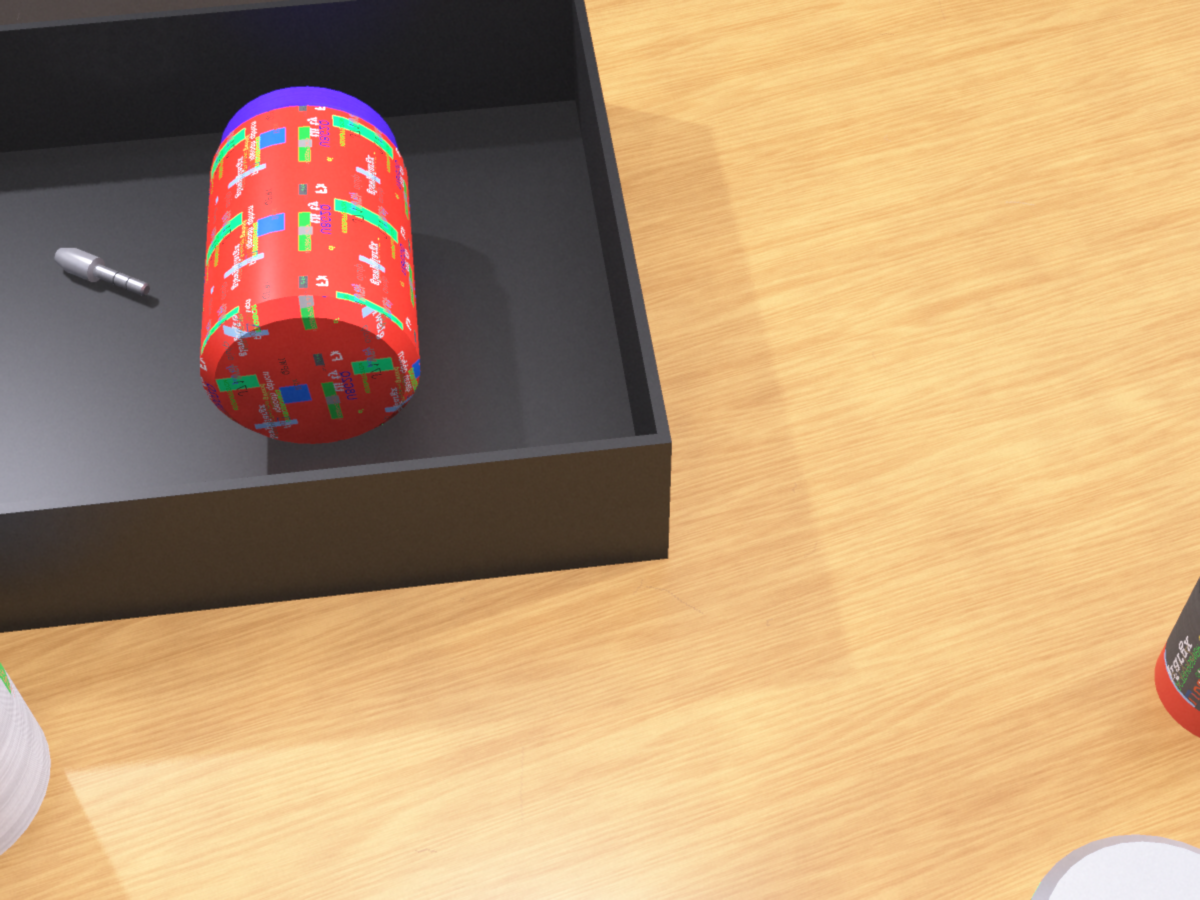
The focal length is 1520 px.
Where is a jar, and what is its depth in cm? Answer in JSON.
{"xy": [309, 270], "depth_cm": 60.0}
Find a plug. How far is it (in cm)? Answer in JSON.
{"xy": [96, 270], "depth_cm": 71.7}
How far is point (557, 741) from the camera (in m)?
0.570
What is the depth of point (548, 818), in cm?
55.1
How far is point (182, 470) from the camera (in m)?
0.651
